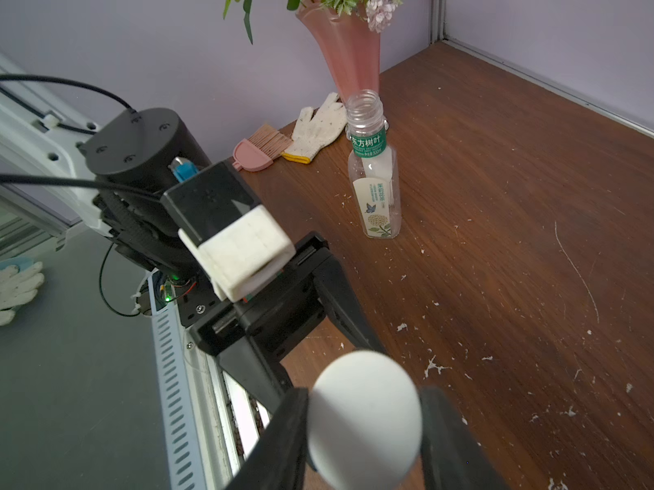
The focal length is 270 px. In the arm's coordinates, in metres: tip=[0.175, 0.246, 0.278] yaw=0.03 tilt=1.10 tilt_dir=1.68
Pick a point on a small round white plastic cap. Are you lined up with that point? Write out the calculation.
Small round white plastic cap: at (364, 424)
Going straight down, the gripper lands at: (354, 403)
Error right in the picture: about 0.005 m
Error up in the picture: about -0.007 m
Picture right, in the arm's axes = (cos(yaw), sin(yaw)) = (cos(0.03), sin(0.03)) = (1.000, 0.030)
Picture up, in the arm's axes = (-sin(yaw), cos(yaw)) = (-0.030, 1.000)
Move = error right * picture right + error up * picture up = 0.005 * (1.000, 0.030) + (-0.007) * (-0.030, 1.000) = (0.005, -0.007) m
Target = tip + move = (0.175, 0.246) + (0.005, -0.007) = (0.180, 0.239) m
Distance to move = sqrt(0.005^2 + (-0.007)^2) = 0.009 m
Lined up (within 0.02 m)? 0.009 < 0.02, so yes
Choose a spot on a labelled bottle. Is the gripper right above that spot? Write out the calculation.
Labelled bottle: at (372, 169)
Going straight down, the gripper lands at: (354, 403)
Error right in the picture: about 0.006 m
Error up in the picture: about 0.251 m
Picture right, in the arm's axes = (cos(yaw), sin(yaw)) = (cos(0.03), sin(0.03)) = (1.000, 0.030)
Picture up, in the arm's axes = (-sin(yaw), cos(yaw)) = (-0.030, 1.000)
Move = error right * picture right + error up * picture up = 0.006 * (1.000, 0.030) + 0.251 * (-0.030, 1.000) = (-0.002, 0.251) m
Target = tip + move = (0.175, 0.246) + (-0.002, 0.251) = (0.173, 0.497) m
Distance to move = sqrt((-0.002)^2 + 0.251^2) = 0.251 m
Lined up (within 0.02 m)? 0.251 >= 0.02, so no
